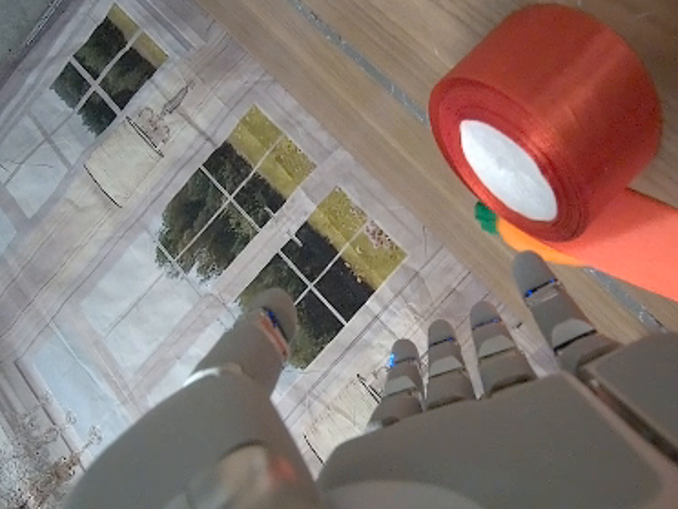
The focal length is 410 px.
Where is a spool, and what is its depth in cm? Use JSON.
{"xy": [544, 104], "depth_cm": 14.8}
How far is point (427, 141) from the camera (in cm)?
34.9
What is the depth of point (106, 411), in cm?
62.2
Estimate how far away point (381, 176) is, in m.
0.548
